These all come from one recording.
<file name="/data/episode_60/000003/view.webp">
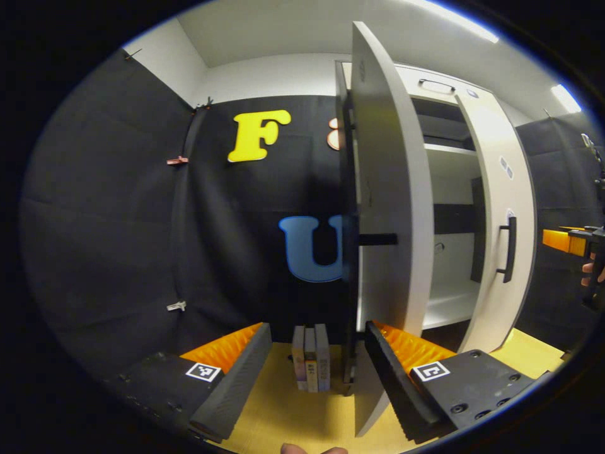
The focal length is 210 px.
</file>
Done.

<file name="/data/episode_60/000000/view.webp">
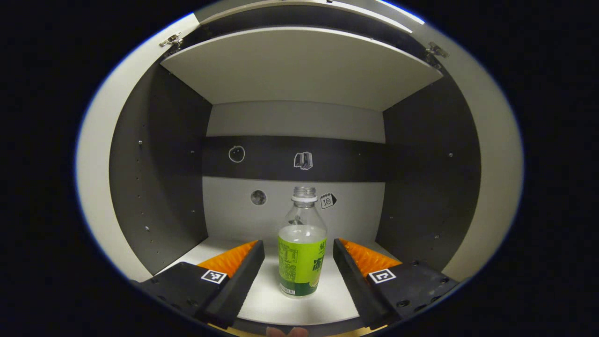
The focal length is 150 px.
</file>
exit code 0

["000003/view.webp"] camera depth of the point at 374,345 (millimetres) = 109
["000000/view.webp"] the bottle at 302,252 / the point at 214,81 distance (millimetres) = 378
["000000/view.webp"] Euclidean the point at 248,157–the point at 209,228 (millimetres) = 251
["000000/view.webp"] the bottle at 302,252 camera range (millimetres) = 148
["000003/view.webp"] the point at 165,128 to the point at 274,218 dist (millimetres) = 690
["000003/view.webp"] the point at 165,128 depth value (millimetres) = 621
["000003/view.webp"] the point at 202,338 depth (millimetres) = 750
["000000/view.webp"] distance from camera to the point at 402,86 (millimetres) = 206
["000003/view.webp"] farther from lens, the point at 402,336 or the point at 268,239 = point at 268,239
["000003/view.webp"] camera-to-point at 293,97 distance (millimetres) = 849
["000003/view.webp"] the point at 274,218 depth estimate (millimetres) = 834
